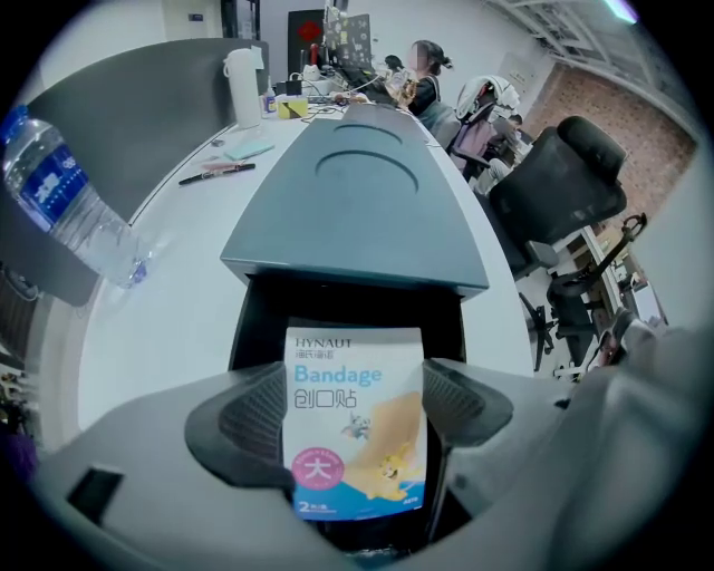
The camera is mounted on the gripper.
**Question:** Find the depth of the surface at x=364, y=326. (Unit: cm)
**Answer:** The depth is 11.1 centimeters.

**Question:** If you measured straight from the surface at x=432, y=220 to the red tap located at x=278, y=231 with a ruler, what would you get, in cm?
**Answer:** There isn't a red tap in this view.

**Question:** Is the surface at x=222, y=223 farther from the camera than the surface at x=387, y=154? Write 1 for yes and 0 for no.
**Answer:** 1

